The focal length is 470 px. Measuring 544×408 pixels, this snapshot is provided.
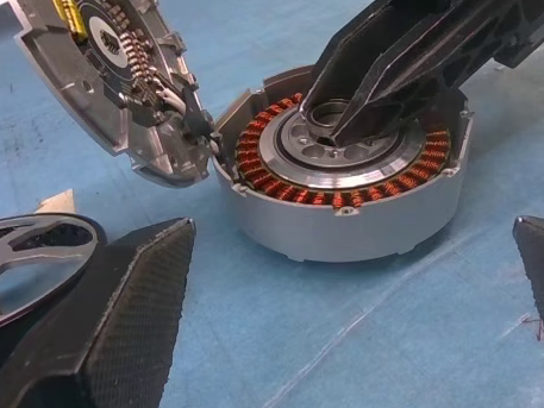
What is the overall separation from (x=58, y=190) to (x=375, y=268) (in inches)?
6.54

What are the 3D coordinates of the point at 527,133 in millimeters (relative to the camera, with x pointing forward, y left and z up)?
(213, -121, 33)

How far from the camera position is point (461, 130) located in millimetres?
171

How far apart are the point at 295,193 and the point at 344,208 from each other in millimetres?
23

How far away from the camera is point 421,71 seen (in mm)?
151

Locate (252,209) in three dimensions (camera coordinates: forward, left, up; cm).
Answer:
(16.7, 0.6, -0.2)

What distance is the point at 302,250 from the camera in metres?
0.17

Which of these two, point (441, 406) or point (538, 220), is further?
point (441, 406)

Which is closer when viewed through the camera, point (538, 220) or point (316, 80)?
point (538, 220)

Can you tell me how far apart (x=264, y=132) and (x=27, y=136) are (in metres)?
0.18

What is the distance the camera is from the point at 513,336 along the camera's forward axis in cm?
14.1

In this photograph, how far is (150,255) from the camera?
0.273 feet

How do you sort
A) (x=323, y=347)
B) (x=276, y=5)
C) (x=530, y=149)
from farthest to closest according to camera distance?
1. (x=276, y=5)
2. (x=530, y=149)
3. (x=323, y=347)

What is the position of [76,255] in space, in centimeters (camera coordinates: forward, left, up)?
(16.7, 6.7, -1.8)

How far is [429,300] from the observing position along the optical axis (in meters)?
0.16

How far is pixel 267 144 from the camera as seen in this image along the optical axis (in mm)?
187

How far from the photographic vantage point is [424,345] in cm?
14.4

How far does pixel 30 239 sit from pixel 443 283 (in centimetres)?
15.1

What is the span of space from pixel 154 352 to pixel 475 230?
0.14m

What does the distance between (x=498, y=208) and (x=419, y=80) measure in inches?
2.60

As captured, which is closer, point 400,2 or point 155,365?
point 155,365

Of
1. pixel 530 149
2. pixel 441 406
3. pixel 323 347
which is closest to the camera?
pixel 441 406

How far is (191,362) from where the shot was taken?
0.15 metres
